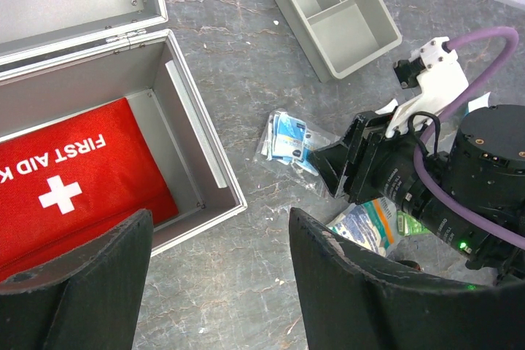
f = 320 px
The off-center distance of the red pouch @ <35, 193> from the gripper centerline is 17.3 cm left.
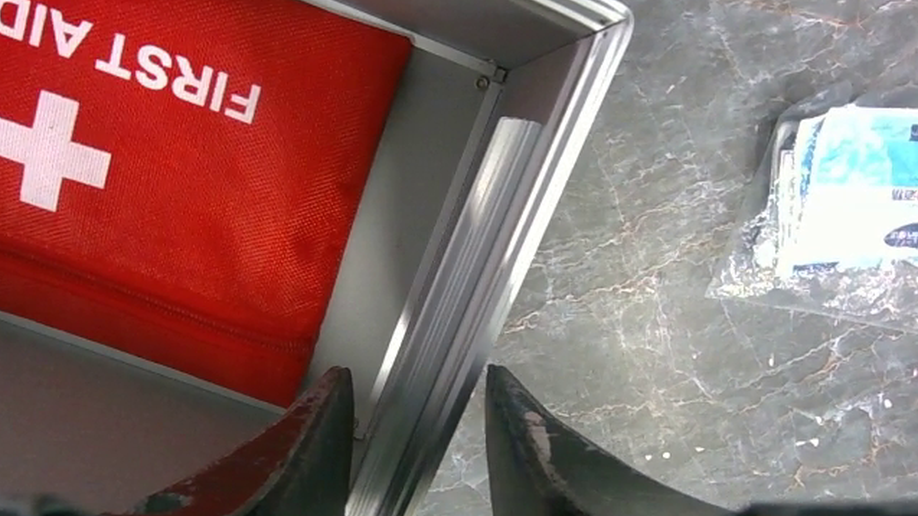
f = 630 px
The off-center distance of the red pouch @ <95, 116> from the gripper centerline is 10.1 cm left.
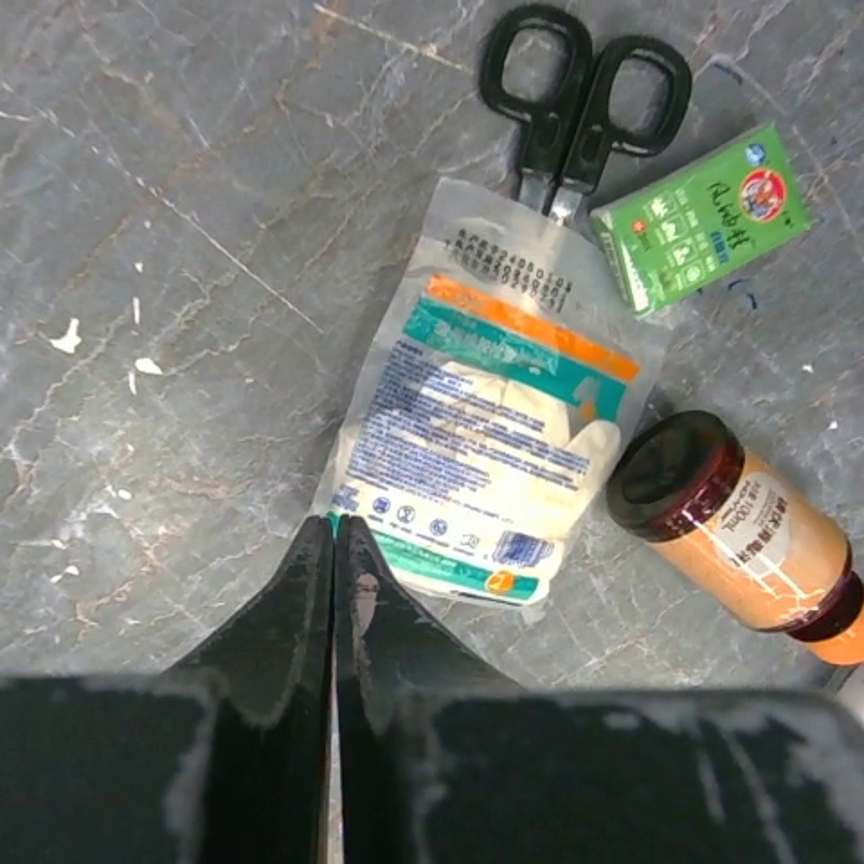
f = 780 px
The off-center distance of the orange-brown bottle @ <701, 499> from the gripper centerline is 10.5 cm right.
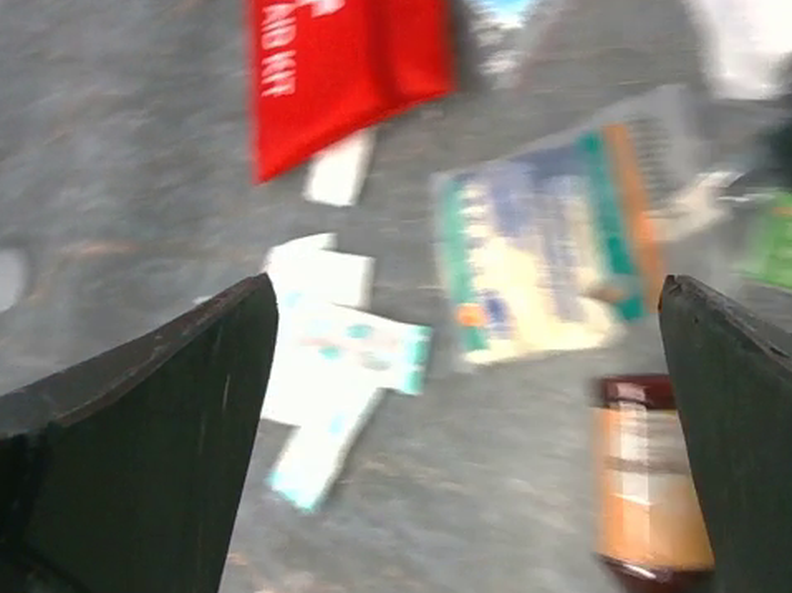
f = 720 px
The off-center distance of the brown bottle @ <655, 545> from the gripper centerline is 6.0 cm right.
